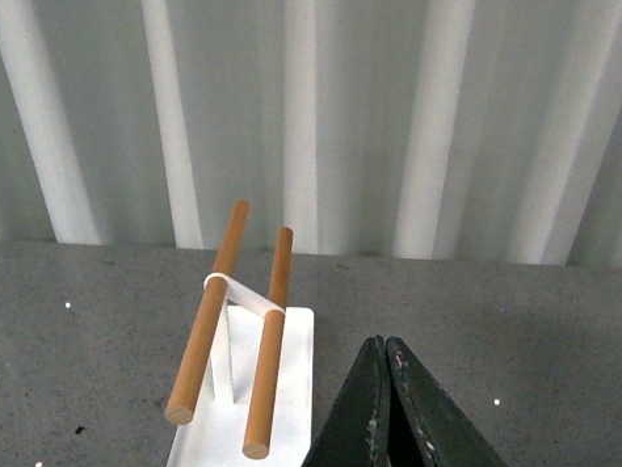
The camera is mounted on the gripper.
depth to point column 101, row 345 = 51 centimeters
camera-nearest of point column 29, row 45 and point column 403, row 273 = point column 29, row 45
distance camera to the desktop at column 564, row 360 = 51 centimeters
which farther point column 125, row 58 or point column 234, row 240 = point column 125, row 58
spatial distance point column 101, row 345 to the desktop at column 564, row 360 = 46 centimeters
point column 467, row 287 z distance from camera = 62 centimeters
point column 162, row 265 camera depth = 64 centimeters
